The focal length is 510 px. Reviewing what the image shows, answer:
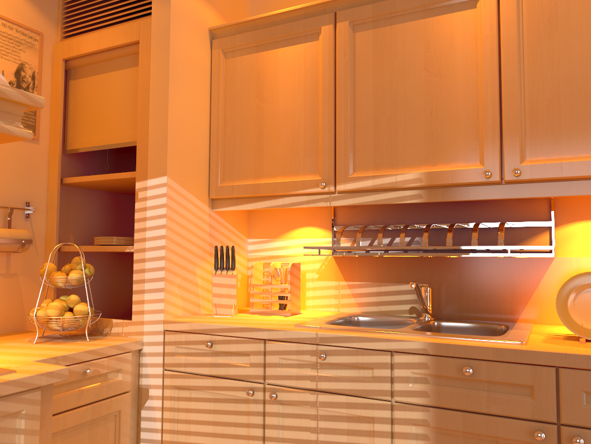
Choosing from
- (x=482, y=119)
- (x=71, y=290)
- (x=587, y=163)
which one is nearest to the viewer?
(x=587, y=163)

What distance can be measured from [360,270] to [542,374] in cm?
97

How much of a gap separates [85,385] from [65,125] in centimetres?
124

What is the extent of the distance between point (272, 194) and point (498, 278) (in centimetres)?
95

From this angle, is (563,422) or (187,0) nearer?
(563,422)

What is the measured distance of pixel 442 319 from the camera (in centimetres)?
196

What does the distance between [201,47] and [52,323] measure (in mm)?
1285

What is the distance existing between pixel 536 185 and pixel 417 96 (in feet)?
1.69

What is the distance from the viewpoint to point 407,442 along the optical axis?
1520 millimetres

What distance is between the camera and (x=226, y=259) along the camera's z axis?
7.07 ft

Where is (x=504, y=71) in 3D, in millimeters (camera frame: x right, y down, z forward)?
(700, -501, 1713)

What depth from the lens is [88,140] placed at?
7.61 feet

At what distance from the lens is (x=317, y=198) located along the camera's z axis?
6.68ft

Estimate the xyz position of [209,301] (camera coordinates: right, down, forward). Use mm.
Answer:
(-374, 347, 2236)

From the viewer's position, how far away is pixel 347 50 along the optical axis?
1.98 meters

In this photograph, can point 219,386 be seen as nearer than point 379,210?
Yes

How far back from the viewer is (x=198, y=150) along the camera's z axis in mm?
2192

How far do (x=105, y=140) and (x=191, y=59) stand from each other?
0.53 m

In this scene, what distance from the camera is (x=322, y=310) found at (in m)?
2.32

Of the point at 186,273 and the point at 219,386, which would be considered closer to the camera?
the point at 219,386

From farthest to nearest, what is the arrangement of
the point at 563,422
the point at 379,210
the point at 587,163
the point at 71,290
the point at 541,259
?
the point at 71,290 → the point at 379,210 → the point at 541,259 → the point at 587,163 → the point at 563,422

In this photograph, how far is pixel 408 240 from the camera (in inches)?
85.1

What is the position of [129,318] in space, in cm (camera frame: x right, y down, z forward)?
(-86, 50, 267)
